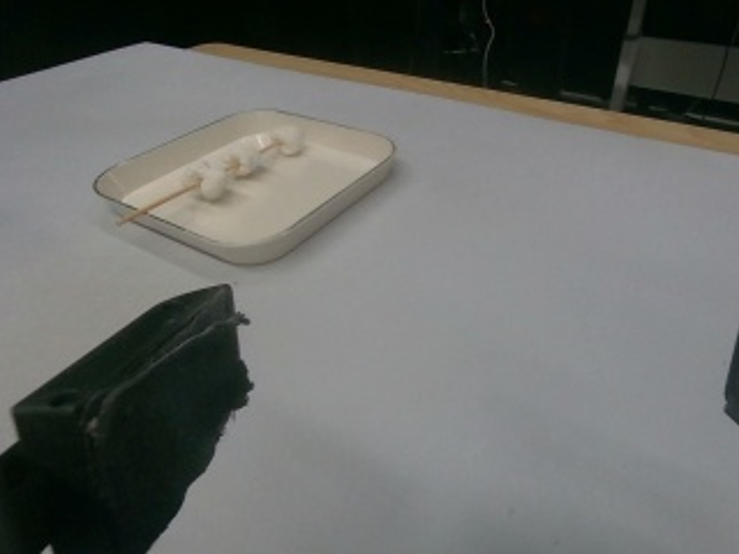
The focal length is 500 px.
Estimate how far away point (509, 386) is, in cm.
20.7
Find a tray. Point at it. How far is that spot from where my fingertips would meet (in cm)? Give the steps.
Where the fingertips would meet: at (470, 306), depth ≈ 11.2 cm
Tray: at (280, 201), depth ≈ 31.8 cm
Ahead = object depth − fingertip depth = 31.8 − 11.2 = 20.6 cm
Right of the fingertips ≈ -10.4 cm
Down from the fingertips ≈ -5.4 cm
Straight-line distance = √(ahead² + right² + down²) = √(20.6² + (-10.4)² + (-5.4)²) = 23.7 cm
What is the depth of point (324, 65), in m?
0.61
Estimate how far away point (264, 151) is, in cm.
37.6
